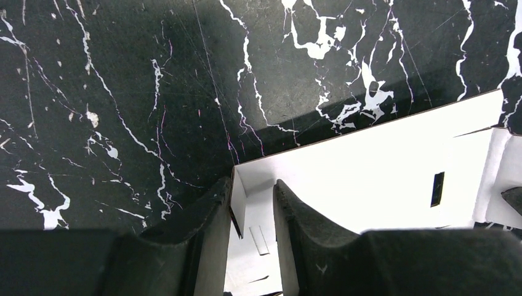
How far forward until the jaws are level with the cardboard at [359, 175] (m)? Roughly 0.011 m ahead of the tips.
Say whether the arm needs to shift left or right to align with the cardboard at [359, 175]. Right, that's it.
